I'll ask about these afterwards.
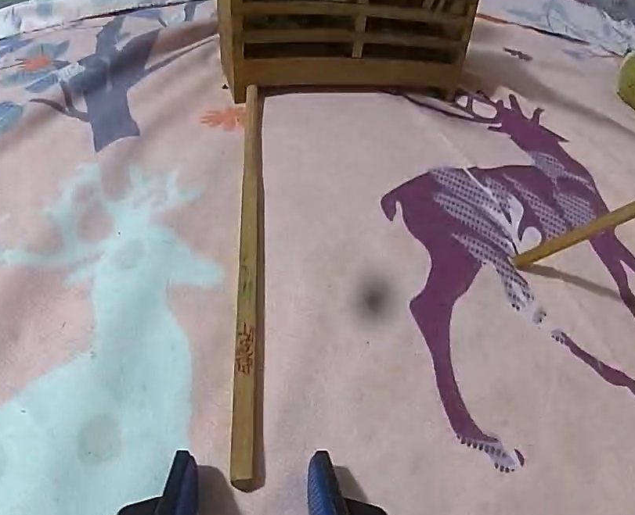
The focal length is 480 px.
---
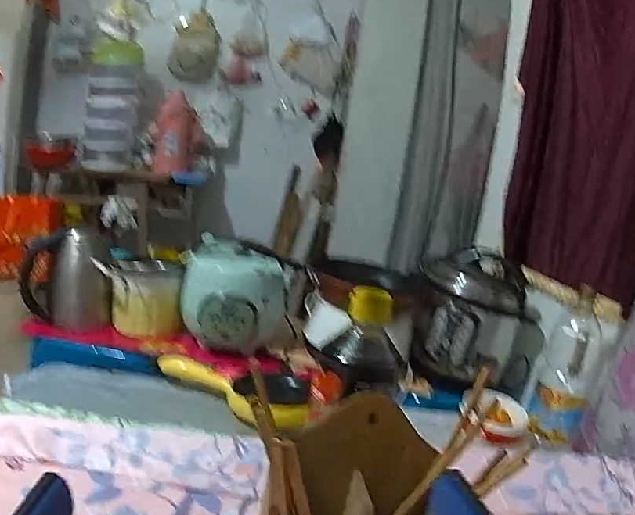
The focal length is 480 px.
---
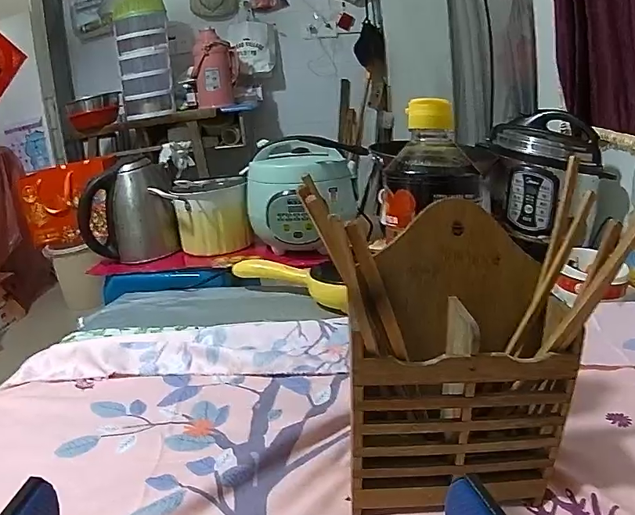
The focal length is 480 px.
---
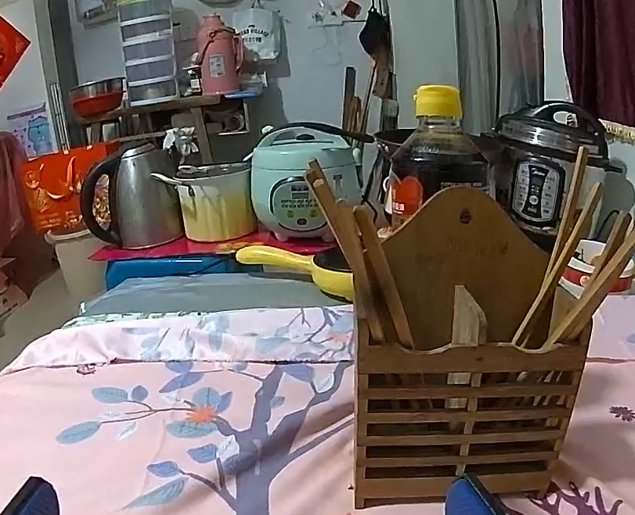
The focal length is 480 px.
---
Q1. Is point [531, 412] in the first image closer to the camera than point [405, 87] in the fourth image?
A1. Yes.

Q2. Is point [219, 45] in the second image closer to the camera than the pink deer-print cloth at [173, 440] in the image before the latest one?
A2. No.

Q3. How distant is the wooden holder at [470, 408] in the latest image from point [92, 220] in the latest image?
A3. 90.8 cm.

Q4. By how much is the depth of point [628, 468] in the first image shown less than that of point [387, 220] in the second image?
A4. 224.4 cm.

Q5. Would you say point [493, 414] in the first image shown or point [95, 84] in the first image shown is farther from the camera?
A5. Point [95, 84] in the first image shown.

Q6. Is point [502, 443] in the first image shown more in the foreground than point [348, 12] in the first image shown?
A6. Yes.

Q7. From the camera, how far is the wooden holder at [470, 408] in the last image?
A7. 26.9 cm.

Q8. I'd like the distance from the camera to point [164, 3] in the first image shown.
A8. 37.3 cm.

